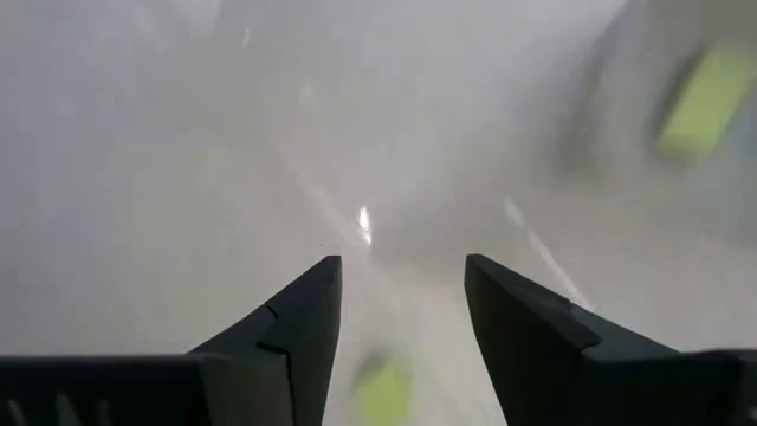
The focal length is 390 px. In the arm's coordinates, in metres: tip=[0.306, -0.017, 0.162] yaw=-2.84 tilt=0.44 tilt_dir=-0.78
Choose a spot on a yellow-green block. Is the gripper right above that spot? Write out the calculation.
Yellow-green block: pixel (716, 89)
Spot straight below the gripper: (442, 243)
Offset right in the image ≈ 0.166 m
Offset up in the image ≈ 0.096 m
Image right, in the arm's axes = (cos(yaw), sin(yaw)) = (cos(-2.84), sin(-2.84)) = (-0.955, -0.297)
Image up, in the arm's axes = (-sin(yaw), cos(yaw)) = (0.297, -0.955)
Move = offset right × image right + offset up × image up = 0.166 × (-0.955, -0.297) + 0.096 × (0.297, -0.955) = (-0.130, -0.141) m
Goal = tip + move = (0.306, -0.017) + (-0.130, -0.141) = (0.176, -0.158) m
Distance to move = √((-0.130)² + (-0.141)²) = 0.192 m
Lined up (within 0.02 m)? 0.192 ≥ 0.02, so no
